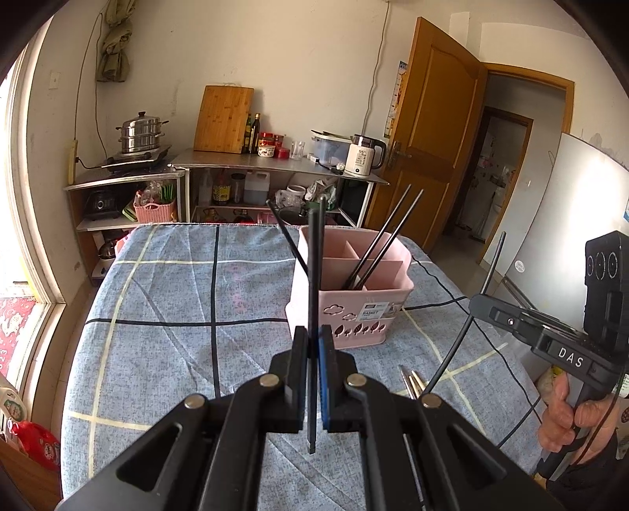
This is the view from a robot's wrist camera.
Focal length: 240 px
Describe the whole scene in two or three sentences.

A table with a blue plaid cloth stands in a kitchen, with a pink holder containing dark sticks on top of it. Behind it are shelves with a steel pot, a wooden cutting board, bottles, containers and an electric kettle, next to an open wooden door. Black gripper jaws reach in from the bottom, and a hand holds another device marked DAS on the right.

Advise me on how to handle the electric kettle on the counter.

Lift it by its black handle and keep it upright in case there is hot water inside.

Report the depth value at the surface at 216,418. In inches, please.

2.5 inches.

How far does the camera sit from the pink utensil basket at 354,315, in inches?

11.8 inches.

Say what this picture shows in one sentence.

A black gripper holds a dark chopstick-like stick near a pink utensil holder on a cloth-covered table in a kitchen.

